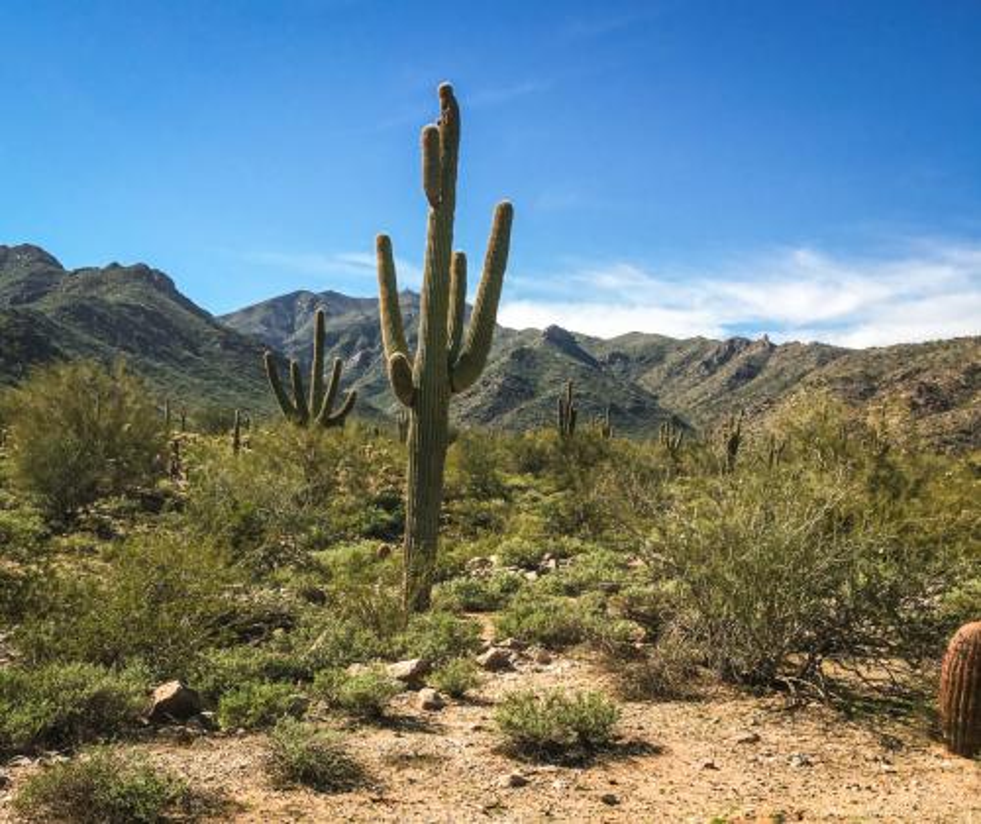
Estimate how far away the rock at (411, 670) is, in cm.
749.6
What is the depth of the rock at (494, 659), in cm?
807.8
